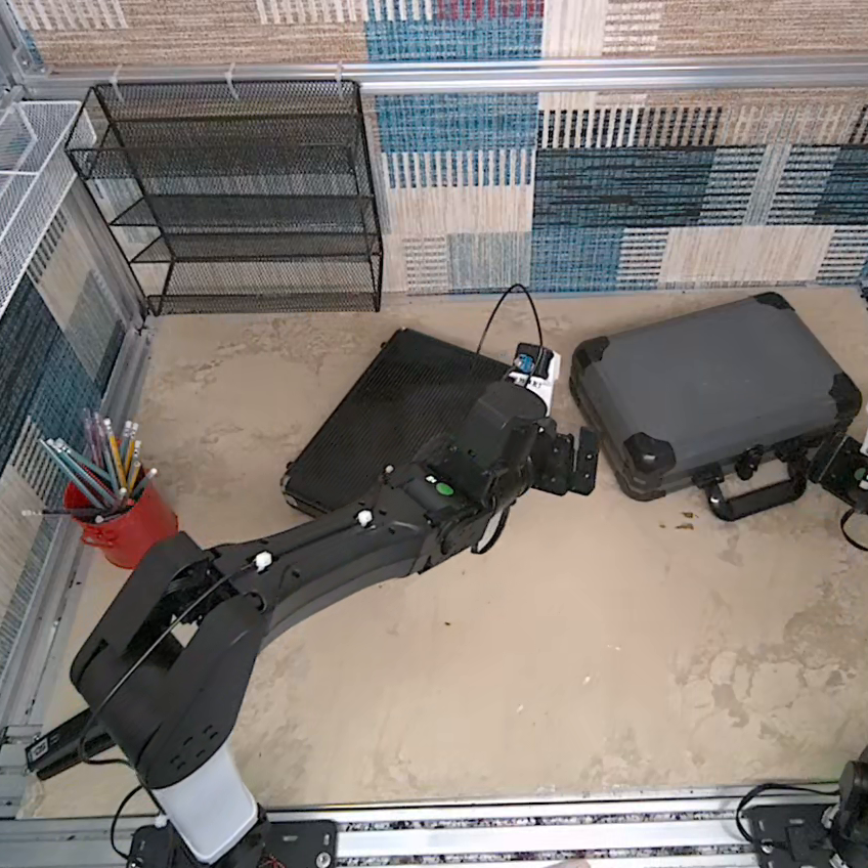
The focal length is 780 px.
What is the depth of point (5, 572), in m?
0.924
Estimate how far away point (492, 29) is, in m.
0.929
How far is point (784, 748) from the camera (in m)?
0.817
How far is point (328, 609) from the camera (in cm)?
55.7
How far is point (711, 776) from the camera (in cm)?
80.2
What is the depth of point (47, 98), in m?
0.952
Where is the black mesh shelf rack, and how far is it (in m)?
(214, 197), 1.113 m
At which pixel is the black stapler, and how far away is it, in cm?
(93, 731), 79.7 cm
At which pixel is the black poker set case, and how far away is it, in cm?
(372, 424), 102.5 cm
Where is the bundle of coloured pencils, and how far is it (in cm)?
(120, 477), 90.2 cm
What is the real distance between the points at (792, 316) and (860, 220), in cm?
22.4
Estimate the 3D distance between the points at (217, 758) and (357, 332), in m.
0.762
